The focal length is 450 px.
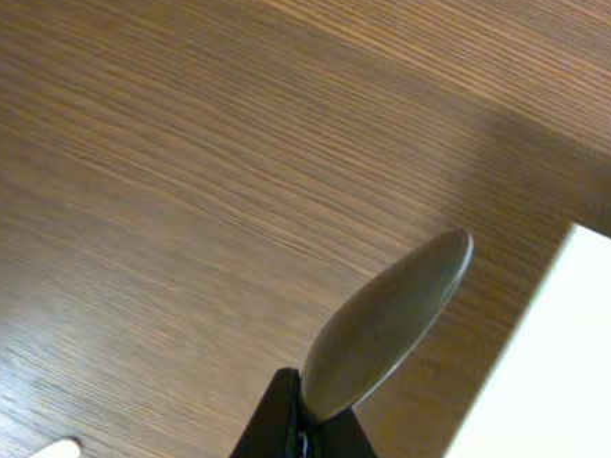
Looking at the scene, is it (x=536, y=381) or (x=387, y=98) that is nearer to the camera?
(x=536, y=381)

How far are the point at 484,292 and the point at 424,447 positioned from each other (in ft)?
0.30

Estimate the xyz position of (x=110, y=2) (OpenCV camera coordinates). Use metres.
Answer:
(-0.095, -0.110, 0.218)

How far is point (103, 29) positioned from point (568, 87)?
22.4 centimetres

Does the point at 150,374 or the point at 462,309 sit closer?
the point at 462,309

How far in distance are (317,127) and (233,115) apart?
0.04 metres

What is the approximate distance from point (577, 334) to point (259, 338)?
0.485 feet

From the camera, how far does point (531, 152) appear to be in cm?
21.2

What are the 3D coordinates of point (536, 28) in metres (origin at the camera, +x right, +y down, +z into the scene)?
(0.105, -0.092, 0.203)

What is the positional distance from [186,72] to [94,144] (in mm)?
60

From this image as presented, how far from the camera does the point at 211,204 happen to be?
229 mm

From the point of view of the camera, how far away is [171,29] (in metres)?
0.22

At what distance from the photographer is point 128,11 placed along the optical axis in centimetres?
21.8

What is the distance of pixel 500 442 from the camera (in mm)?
192

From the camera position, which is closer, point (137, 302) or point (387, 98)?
point (387, 98)

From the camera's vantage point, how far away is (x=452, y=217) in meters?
0.22

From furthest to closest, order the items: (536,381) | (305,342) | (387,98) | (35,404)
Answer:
(35,404)
(305,342)
(387,98)
(536,381)

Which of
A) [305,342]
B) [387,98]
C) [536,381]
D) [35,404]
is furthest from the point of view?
[35,404]

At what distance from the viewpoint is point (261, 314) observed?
9.32 inches

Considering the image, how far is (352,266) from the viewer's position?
0.23m

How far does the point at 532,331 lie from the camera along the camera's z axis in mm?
179

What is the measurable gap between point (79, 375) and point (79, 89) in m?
0.16

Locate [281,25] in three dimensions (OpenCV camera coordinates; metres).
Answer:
(-0.011, -0.096, 0.213)
